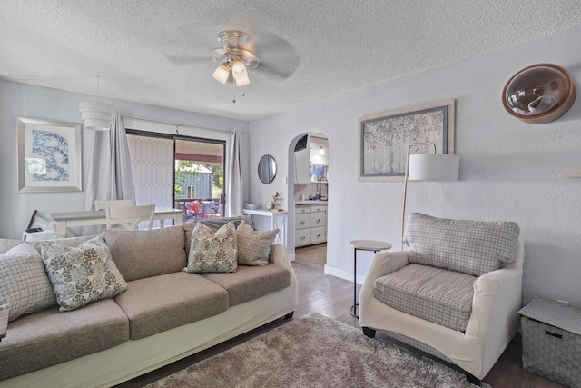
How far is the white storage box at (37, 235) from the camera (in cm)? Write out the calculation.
Edge pixels: (23, 236), (56, 235)
Real span ≈ 35.9 cm
Apparent span = √((56 − 23)² + (236 − 235)²) = 33 px
Focal length ≈ 290 px
Distance from the camera = focal length × real span ÷ apparent span = 290 × 35.9 ÷ 33 = 315.5 cm
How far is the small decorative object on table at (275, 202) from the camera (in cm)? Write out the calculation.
Edge pixels: (275, 191), (275, 209)
Real span ≈ 30.4 cm
Apparent span = 209 − 191 = 18 px
Distance from the camera = focal length × real span ÷ apparent span = 290 × 30.4 ÷ 18 = 489.8 cm
